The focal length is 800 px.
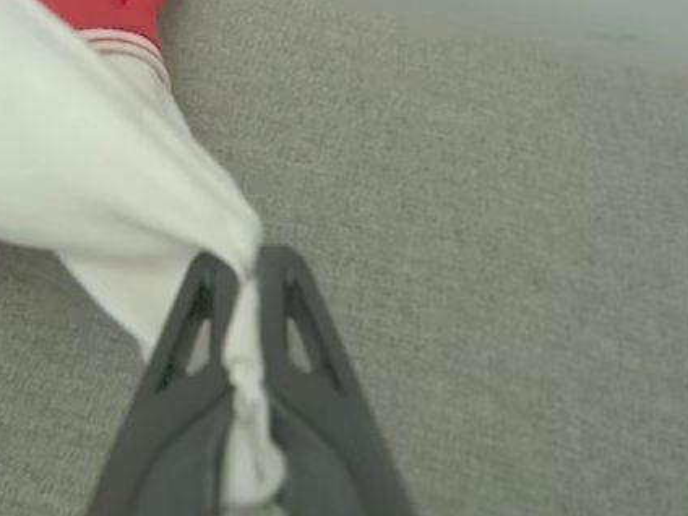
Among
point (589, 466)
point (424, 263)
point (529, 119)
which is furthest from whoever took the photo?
point (529, 119)

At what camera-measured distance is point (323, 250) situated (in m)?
0.232

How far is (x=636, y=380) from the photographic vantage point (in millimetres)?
235

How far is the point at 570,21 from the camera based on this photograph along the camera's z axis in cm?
47.4

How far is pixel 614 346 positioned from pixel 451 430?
0.061 m

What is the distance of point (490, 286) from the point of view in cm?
24.1

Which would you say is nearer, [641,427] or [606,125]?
[641,427]

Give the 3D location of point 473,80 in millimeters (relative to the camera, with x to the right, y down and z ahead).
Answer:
(47, -66, 300)

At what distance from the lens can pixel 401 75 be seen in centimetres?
29.1

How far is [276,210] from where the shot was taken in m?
0.235

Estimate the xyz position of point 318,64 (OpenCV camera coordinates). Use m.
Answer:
(-0.009, -0.070, 0.283)

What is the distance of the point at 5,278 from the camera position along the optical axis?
19.9 centimetres

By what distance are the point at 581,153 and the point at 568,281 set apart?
0.199 ft

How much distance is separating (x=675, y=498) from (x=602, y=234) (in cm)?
8.5

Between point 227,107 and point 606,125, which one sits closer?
point 227,107

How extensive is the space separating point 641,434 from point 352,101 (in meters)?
0.136

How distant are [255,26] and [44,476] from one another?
179 millimetres

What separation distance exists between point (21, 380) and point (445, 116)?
16.9cm

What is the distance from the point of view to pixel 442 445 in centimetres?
20.7

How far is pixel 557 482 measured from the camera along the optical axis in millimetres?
210

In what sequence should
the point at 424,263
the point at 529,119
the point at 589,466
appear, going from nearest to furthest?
the point at 589,466
the point at 424,263
the point at 529,119

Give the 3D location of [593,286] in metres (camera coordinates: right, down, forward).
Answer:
(0.074, 0.008, 0.251)
